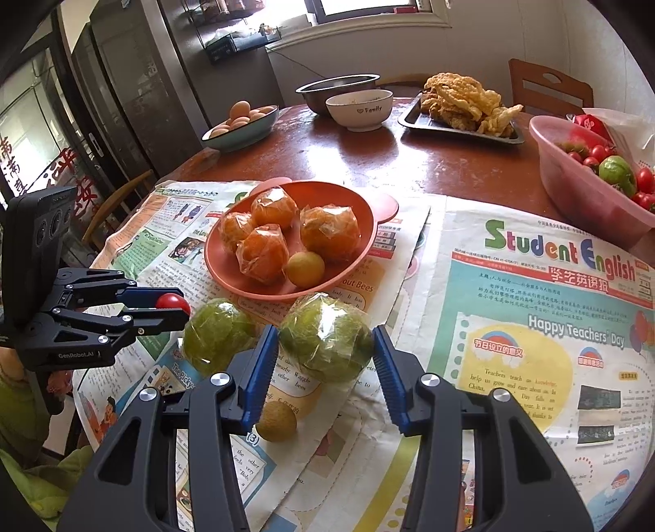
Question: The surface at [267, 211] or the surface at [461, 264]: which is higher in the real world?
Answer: The surface at [267, 211]

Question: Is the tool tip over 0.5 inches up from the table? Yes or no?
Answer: Yes

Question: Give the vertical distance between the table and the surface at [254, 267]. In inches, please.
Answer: Approx. 1.1 inches

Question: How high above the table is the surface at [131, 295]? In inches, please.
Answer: Approx. 1.9 inches

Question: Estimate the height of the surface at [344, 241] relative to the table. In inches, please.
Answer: Approx. 1.2 inches

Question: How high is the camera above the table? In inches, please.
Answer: Approx. 5.8 inches

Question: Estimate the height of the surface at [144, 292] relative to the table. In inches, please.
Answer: Approx. 1.6 inches

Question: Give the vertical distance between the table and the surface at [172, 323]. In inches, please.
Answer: Approx. 1.1 inches

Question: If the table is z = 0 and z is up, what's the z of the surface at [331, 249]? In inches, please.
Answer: Approx. 1.1 inches

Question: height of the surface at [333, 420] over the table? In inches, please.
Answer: Approx. 0.0 inches

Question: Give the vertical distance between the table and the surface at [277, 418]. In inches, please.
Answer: Approx. 0.7 inches

